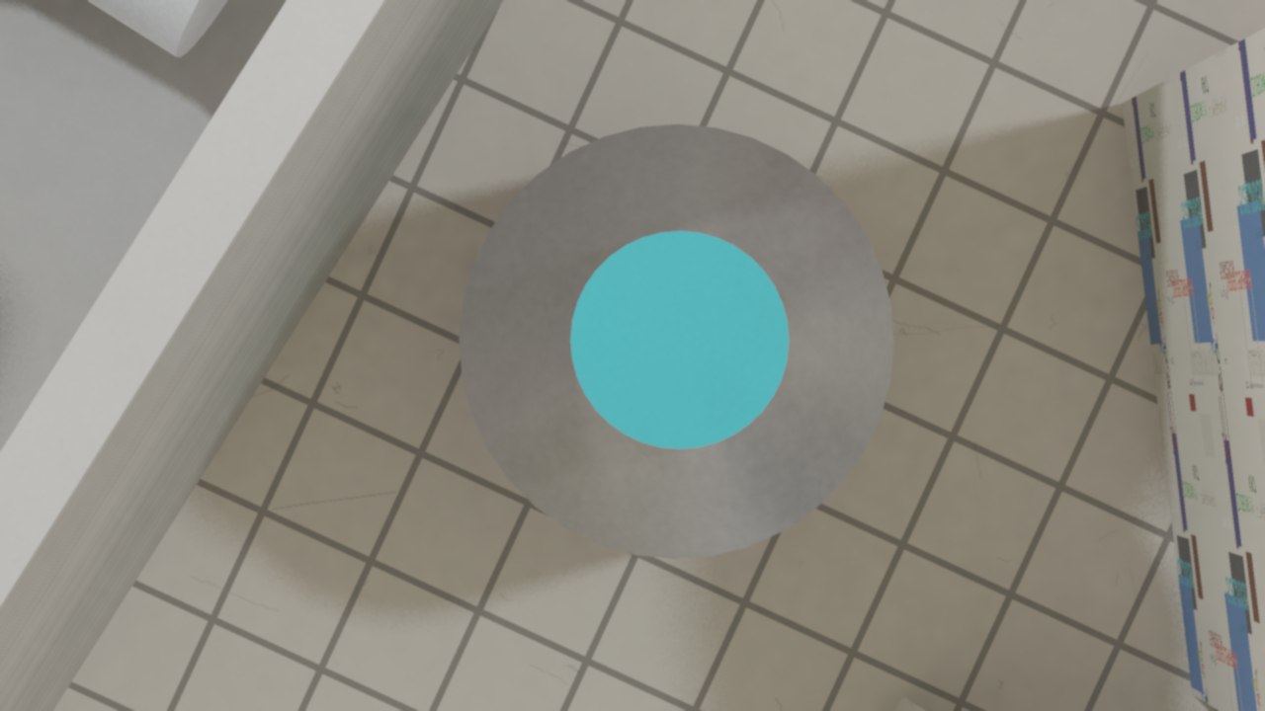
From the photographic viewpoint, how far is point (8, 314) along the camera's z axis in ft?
2.217

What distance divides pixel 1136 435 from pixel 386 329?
0.421 feet

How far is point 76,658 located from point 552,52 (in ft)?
0.425

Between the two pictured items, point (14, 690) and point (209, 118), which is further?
point (209, 118)

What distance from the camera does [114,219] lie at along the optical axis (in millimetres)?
676

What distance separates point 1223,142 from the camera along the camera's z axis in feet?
1.874

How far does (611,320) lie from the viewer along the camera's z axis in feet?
1.802

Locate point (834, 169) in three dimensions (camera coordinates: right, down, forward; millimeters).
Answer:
(34, -32, 679)

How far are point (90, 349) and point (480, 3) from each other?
0.151 metres

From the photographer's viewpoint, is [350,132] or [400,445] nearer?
[350,132]

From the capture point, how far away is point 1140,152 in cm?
66.1

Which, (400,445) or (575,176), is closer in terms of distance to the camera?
(575,176)

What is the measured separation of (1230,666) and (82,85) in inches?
8.46

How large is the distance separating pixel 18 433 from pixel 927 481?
213mm

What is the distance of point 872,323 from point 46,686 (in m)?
0.152

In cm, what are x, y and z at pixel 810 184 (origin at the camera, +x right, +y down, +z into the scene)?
(2.6, -2.5, 58.7)

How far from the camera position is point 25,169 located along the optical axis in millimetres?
676

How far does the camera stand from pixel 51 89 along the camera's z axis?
676 mm

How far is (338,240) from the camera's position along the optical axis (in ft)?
2.149

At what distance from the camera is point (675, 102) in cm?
67.9

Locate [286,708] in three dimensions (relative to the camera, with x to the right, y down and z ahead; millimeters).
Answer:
(-59, 60, 679)
